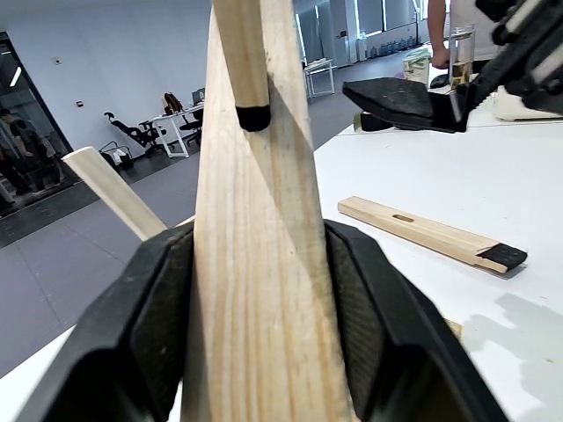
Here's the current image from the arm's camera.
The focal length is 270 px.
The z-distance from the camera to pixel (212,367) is 2.7 inches.
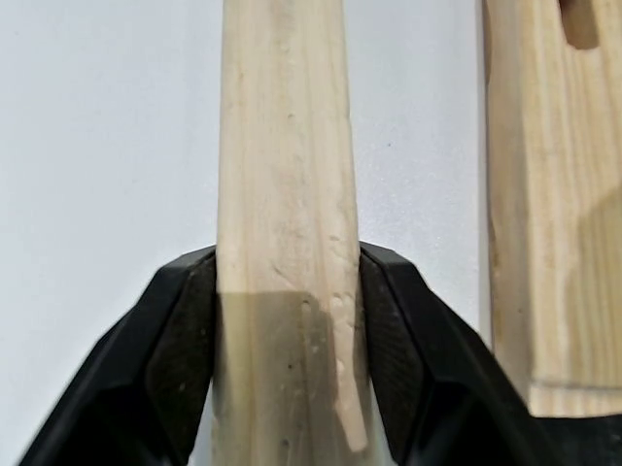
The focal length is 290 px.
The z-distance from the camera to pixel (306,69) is 3.6 inches.
